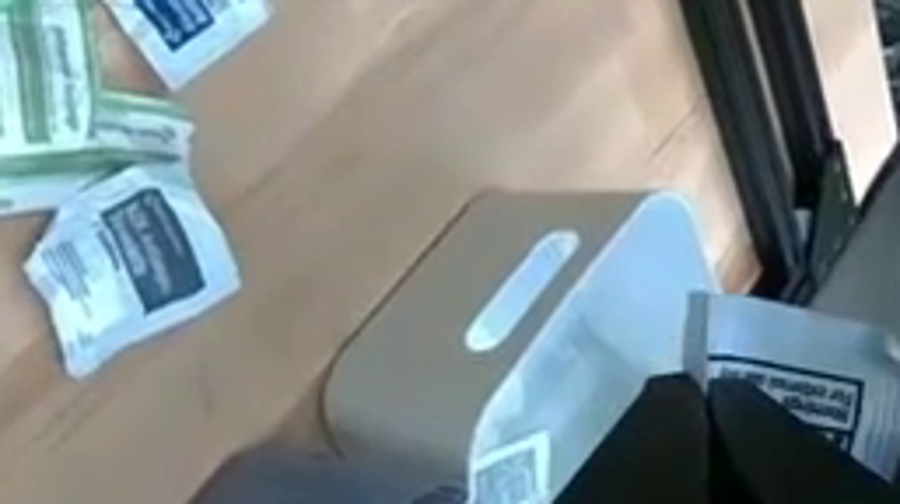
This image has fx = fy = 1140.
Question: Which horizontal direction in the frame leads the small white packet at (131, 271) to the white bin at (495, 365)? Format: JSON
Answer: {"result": "right"}

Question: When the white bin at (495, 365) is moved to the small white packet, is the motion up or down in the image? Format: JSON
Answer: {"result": "up"}

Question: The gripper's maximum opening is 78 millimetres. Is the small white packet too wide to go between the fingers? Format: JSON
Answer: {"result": false}

